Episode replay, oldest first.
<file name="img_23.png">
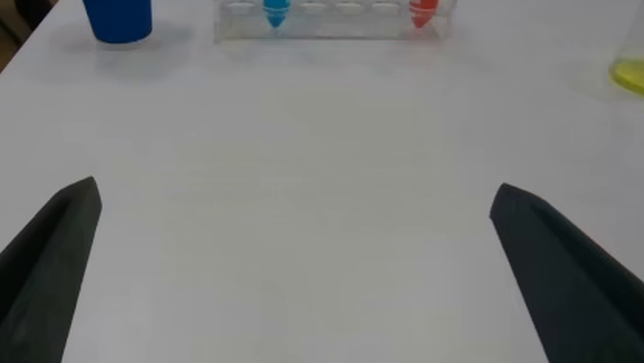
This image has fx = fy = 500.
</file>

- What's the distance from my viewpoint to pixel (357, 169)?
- 372 mm
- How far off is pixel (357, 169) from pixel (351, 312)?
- 125 mm
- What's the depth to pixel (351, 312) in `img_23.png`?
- 276 mm
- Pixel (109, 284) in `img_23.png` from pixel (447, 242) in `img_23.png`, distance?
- 207 mm
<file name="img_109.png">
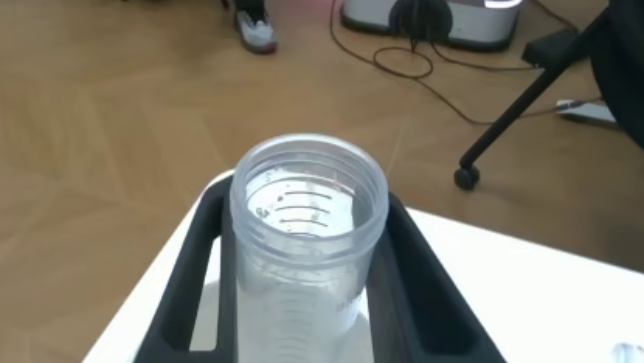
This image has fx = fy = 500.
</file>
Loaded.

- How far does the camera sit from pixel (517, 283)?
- 263 mm
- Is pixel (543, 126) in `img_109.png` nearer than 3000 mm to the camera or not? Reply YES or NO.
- YES
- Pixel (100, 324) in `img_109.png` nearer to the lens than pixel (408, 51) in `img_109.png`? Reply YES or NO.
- YES
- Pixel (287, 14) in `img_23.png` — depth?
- 511 mm
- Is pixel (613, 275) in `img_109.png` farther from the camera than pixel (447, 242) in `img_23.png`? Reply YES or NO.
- NO
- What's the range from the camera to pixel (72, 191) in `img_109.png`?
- 1239 mm
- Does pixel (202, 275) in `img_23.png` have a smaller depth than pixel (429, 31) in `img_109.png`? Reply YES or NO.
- YES
